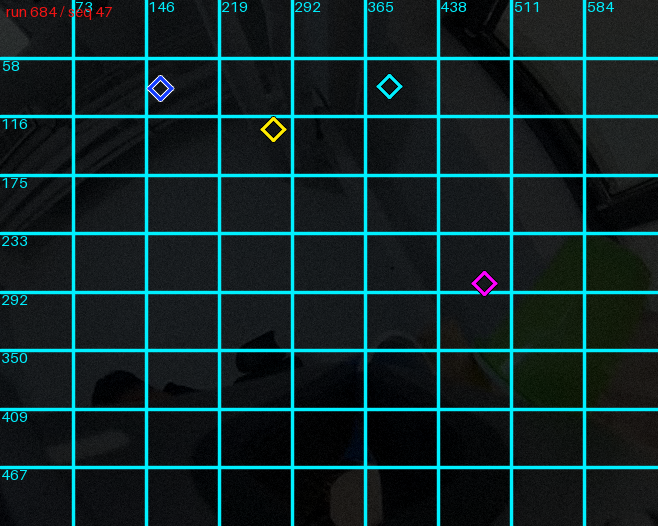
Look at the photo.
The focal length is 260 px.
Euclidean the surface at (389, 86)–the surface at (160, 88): 154.9 cm.
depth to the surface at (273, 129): 127.1 cm.
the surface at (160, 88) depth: 137.7 cm.
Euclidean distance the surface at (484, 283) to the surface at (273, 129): 127.9 cm.
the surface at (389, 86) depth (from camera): 86.4 cm.
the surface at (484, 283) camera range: 95.9 cm.
